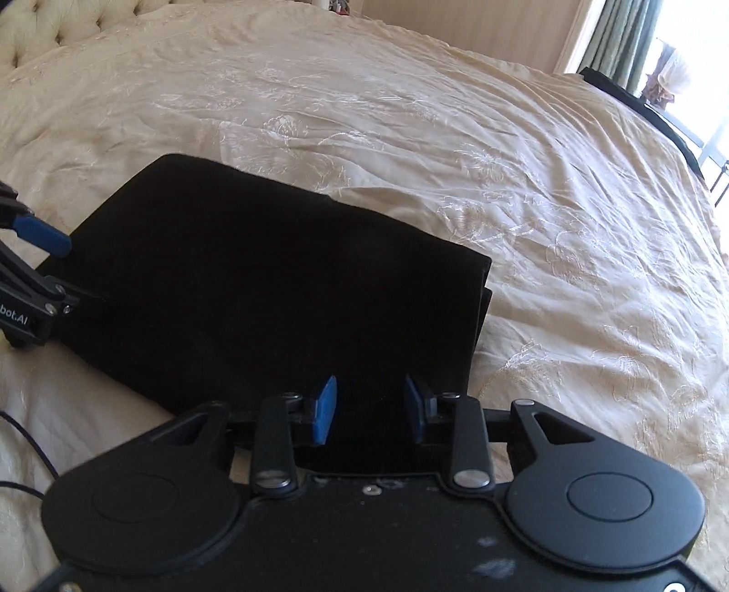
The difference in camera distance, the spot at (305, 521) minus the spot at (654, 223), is -14 in.
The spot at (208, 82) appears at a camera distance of 17 in.
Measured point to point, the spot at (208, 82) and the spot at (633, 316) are 26 in apart.
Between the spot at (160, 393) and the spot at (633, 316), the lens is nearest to the spot at (160, 393).
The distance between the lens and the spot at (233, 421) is 3 in.
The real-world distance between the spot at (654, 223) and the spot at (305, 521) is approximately 25 in.
